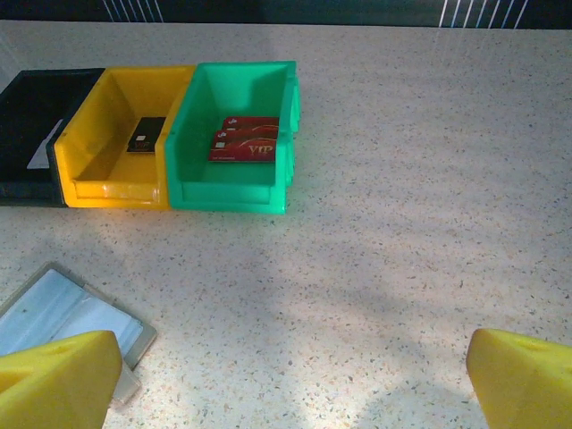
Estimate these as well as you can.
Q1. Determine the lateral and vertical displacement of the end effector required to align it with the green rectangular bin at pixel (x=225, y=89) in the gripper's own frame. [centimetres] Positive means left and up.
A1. 7.9, 2.4

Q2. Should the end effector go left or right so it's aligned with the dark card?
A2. left

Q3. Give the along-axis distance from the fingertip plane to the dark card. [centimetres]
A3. 38.8

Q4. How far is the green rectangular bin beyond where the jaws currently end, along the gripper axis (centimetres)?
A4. 38.4

